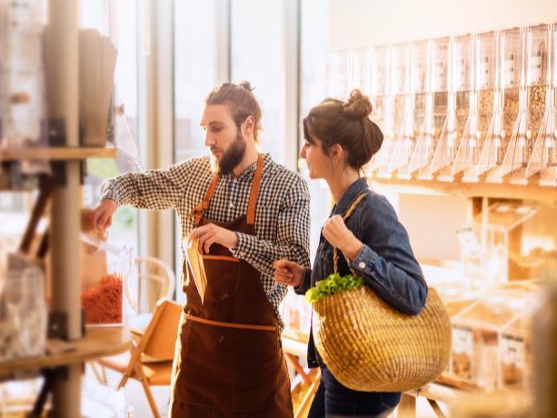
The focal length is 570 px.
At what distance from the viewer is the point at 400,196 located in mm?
3065

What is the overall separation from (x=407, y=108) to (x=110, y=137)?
159 cm

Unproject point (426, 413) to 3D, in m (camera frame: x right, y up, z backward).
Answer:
(0.72, -0.99, -2.77)

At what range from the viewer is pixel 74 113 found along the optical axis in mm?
1171

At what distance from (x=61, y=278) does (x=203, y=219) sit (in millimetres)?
1094

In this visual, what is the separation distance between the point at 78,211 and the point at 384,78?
192 cm

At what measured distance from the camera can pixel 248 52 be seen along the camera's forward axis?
172 inches

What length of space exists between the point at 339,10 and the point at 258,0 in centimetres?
122

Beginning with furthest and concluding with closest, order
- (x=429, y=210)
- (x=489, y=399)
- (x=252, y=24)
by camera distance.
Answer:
(x=252, y=24)
(x=429, y=210)
(x=489, y=399)

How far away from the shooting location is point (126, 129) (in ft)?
5.81

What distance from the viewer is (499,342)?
1374 mm

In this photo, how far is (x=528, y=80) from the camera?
2.25m

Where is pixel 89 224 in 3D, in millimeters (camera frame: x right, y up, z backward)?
(-574, -48, -1692)

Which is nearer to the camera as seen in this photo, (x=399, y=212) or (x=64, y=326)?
(x=64, y=326)

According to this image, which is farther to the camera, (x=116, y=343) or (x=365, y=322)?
(x=365, y=322)

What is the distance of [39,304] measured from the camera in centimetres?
110

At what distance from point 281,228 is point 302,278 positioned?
0.26m

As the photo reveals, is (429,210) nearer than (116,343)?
No

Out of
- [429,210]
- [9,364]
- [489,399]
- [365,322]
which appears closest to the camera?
[489,399]

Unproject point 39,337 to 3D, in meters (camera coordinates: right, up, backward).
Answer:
(-0.47, -0.25, -1.10)

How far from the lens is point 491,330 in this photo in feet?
5.44

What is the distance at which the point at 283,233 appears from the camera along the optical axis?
84.3 inches

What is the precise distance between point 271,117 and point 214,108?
6.43ft
